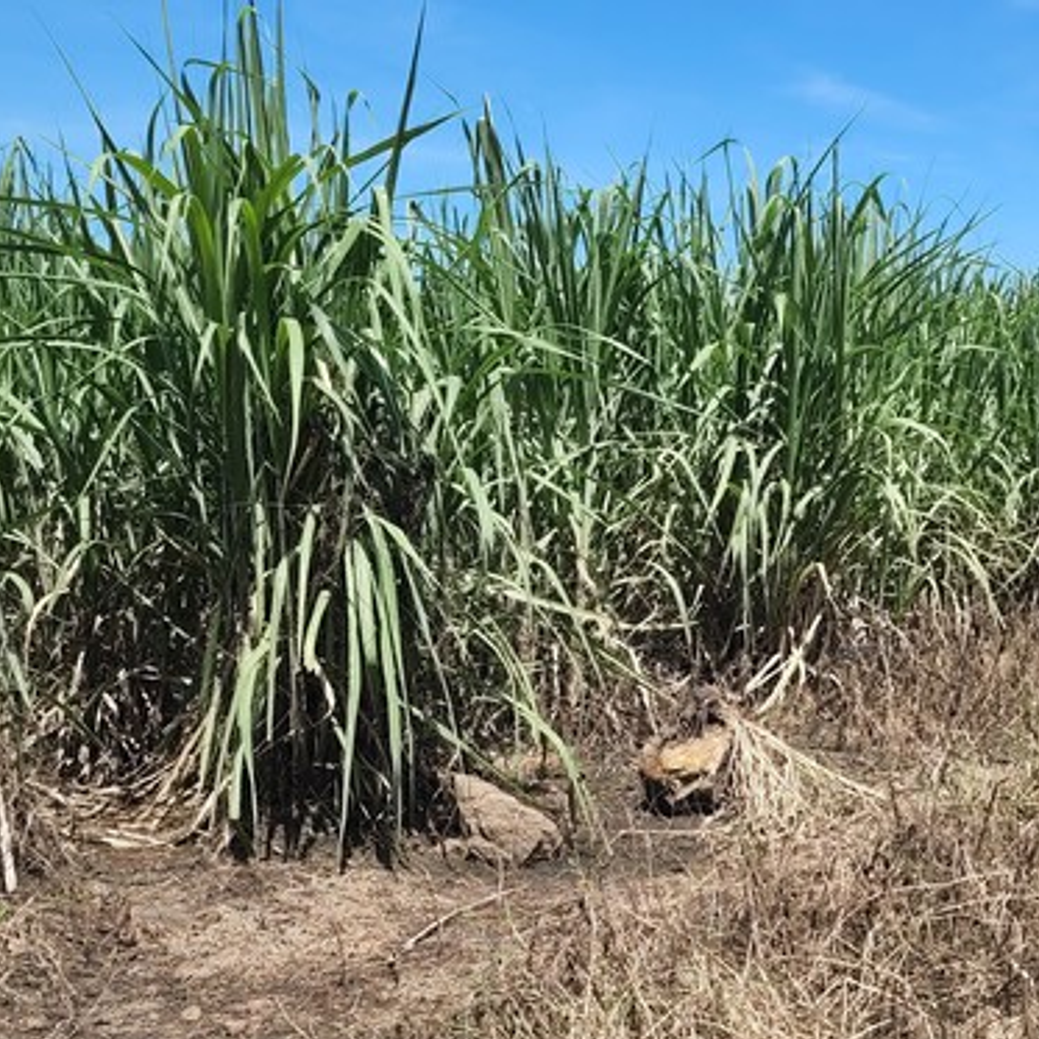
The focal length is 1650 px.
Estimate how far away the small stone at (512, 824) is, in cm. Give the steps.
Opposite edges: (446, 785), (563, 844)
True span: about 26.6 cm
Span in pixels = sqrt((563 - 446)^2 + (844 - 785)^2) = 131 px
Depth = focal length * true span / span in pixels = 1650 * 26.6 / 131 = 335.0 cm
